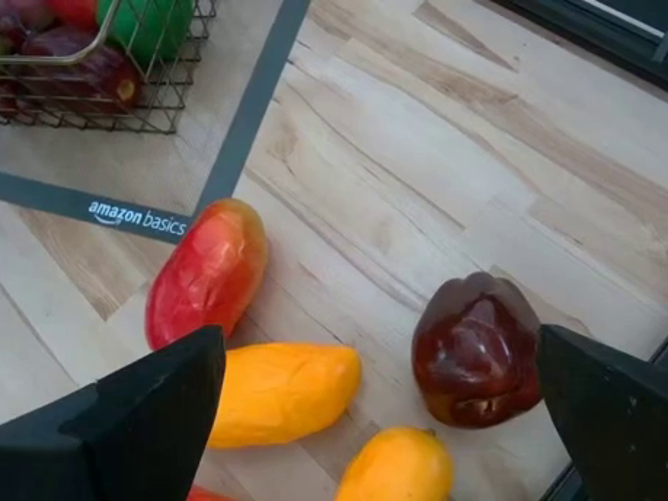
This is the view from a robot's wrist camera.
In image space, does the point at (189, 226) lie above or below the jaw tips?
Above

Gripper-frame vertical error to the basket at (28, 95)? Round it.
Up by 5 cm

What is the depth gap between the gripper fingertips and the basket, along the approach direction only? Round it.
Approx. 33 cm

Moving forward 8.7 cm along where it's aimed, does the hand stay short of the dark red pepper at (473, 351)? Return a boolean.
True

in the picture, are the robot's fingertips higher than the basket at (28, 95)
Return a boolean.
False

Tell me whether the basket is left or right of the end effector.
Left

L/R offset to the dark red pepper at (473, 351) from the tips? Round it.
Right by 6 cm

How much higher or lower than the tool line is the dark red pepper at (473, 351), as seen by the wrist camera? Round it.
Down by 7 cm

